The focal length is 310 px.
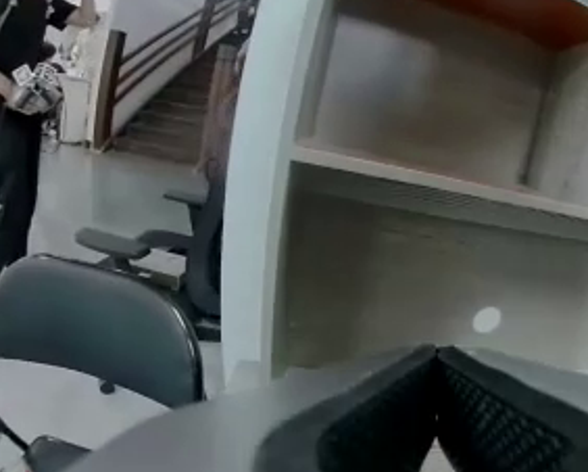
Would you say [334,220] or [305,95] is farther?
[334,220]

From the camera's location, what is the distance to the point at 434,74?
0.33 m

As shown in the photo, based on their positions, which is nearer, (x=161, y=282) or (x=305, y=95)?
(x=305, y=95)

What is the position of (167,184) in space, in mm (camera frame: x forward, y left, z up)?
(3278, 1255, 471)

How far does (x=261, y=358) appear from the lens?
329mm

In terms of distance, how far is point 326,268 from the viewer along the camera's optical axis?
1.420 feet

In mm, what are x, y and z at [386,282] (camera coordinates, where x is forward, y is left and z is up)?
(428, -124, -68)

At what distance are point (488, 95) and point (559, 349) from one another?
485mm

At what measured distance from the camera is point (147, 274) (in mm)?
1166

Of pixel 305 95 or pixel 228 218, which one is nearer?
pixel 305 95

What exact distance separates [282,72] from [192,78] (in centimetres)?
428.4

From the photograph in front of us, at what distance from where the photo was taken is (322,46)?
275 millimetres

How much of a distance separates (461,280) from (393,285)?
103 millimetres

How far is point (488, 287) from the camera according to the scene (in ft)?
1.34

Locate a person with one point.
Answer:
[11,118]

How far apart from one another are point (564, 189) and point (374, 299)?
0.30 m

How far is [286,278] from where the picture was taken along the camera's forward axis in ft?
1.39

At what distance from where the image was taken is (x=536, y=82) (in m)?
0.30
